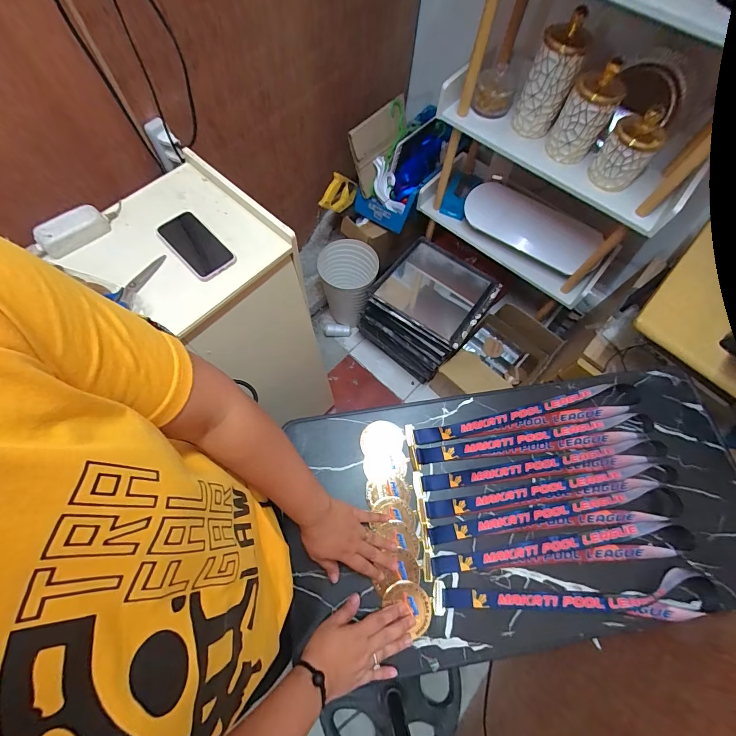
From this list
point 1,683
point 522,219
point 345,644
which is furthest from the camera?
point 522,219

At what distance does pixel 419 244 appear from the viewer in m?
1.398

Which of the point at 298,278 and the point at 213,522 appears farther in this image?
the point at 298,278

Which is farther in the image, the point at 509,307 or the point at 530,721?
the point at 509,307

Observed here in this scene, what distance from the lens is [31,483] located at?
167 millimetres

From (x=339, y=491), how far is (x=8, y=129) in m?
0.903

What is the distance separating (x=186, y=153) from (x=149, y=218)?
0.621ft

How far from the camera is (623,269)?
126.1 centimetres

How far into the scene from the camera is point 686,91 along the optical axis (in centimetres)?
85.7

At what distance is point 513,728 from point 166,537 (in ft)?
3.754

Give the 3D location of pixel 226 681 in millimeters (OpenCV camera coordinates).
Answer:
(-105, 232, 264)

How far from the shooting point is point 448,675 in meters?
1.057

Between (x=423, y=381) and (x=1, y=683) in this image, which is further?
(x=423, y=381)

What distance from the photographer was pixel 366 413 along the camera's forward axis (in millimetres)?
662

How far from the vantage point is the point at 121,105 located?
0.734 meters

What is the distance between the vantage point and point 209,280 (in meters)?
0.628

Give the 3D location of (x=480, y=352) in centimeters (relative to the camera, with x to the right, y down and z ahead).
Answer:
(43.2, -5.9, 136.8)

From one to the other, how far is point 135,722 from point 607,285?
62.55 inches

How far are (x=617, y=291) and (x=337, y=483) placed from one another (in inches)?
48.40

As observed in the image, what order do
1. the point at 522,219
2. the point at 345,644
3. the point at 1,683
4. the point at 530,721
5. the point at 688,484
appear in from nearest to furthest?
the point at 1,683 → the point at 345,644 → the point at 688,484 → the point at 530,721 → the point at 522,219

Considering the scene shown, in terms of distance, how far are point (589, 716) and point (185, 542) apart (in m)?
1.016

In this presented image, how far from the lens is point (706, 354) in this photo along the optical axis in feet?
2.380

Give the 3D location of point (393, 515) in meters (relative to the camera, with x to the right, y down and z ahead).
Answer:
(0.043, 0.245, 0.591)
